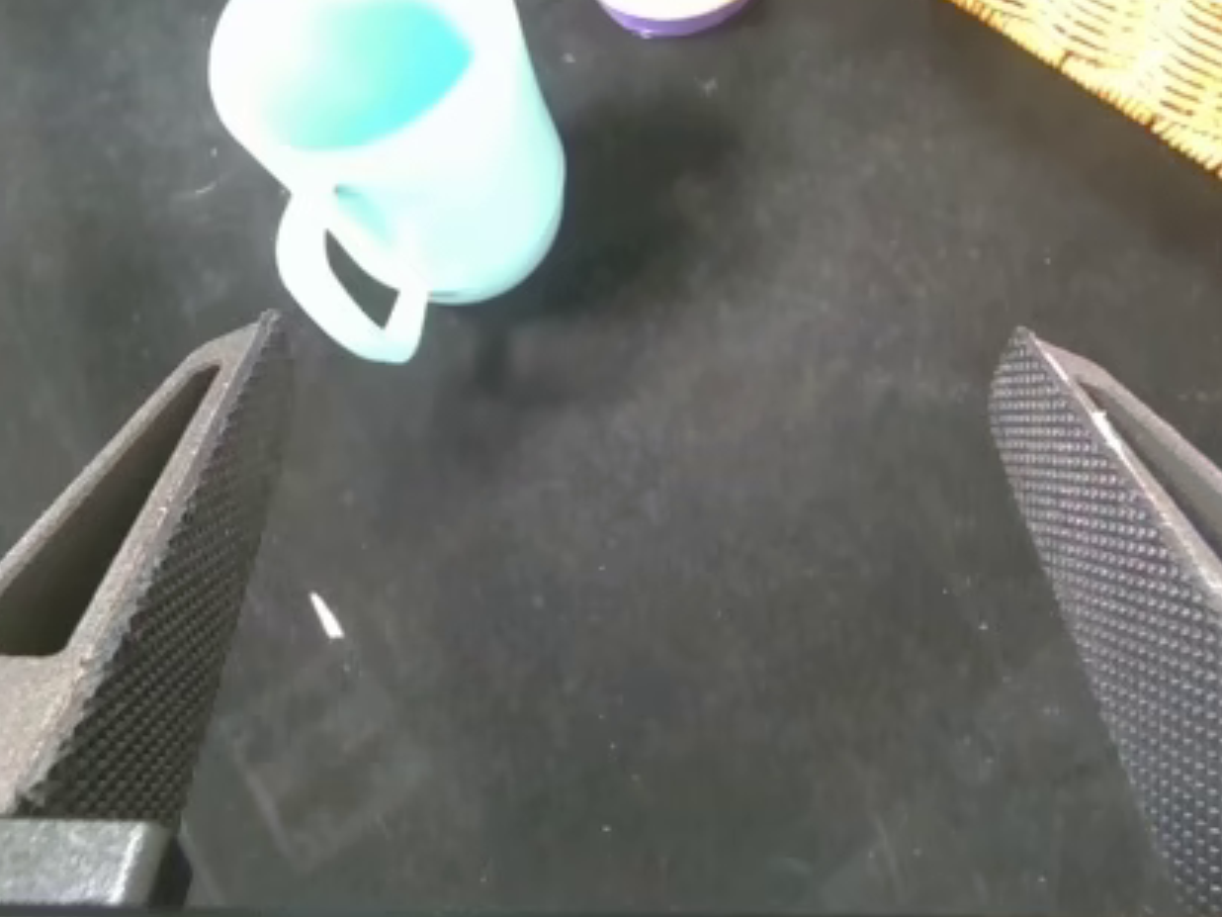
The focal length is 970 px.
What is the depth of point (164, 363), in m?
0.329
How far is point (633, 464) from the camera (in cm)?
27.8
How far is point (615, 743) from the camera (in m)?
0.254
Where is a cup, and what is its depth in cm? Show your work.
Pixel: (369, 63)
Edges: (273, 174), (533, 73)
Span in the image = √((533 - 273)² + (174 - 73)²) = 279 px
True span ≈ 7.2 cm
Depth = focal length · true span / span in the image = 970 · 7.2 / 279 = 25.0 cm
